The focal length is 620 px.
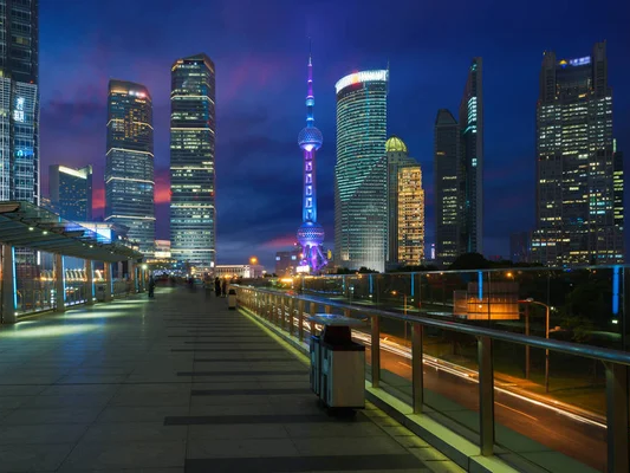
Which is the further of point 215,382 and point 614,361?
point 215,382

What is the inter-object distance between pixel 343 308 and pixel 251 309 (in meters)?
18.8

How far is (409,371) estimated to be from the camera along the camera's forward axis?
683 cm

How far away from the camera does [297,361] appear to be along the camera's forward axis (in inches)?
470

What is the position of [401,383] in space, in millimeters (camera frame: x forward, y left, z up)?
(7190, -998, -1702)

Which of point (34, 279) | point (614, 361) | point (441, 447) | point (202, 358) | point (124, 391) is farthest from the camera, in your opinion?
point (34, 279)

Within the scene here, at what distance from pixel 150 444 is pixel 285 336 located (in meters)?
9.75

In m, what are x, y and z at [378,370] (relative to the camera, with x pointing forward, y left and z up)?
(8.00, -0.82, -1.72)

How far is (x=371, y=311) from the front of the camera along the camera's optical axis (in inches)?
311

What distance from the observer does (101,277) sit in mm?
55835

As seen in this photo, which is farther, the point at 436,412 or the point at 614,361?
the point at 436,412

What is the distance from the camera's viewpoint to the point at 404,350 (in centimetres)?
703

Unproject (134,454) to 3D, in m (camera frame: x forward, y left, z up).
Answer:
(5.56, 1.60, -1.93)

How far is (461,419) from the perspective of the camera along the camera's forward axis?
5.64 metres

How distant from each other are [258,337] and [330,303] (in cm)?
658

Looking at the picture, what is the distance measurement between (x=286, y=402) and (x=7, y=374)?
4915 millimetres

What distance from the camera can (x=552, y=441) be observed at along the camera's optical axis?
419cm

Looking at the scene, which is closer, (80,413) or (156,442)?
(156,442)

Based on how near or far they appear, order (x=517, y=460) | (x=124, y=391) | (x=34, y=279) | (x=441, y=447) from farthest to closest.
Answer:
1. (x=34, y=279)
2. (x=124, y=391)
3. (x=441, y=447)
4. (x=517, y=460)

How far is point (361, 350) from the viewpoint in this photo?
22.9 feet

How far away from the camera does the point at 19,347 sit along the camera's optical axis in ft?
45.5

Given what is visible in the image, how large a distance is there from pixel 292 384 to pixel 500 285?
3350 millimetres

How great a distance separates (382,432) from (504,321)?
288cm
